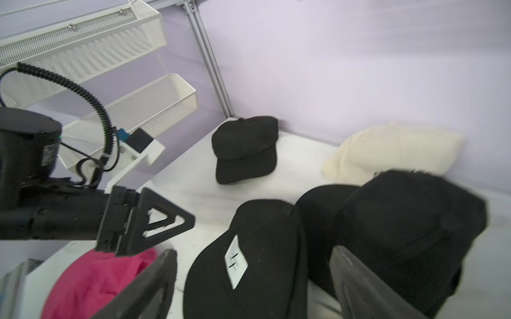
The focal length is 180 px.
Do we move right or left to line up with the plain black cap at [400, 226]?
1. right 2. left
1. right

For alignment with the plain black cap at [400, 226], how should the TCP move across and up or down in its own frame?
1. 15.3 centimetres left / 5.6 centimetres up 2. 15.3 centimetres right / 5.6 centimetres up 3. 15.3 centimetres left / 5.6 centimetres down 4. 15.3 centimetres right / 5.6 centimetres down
4. 15.3 centimetres right / 5.6 centimetres down

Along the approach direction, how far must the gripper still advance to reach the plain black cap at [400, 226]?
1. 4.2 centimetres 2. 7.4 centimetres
2. 7.4 centimetres

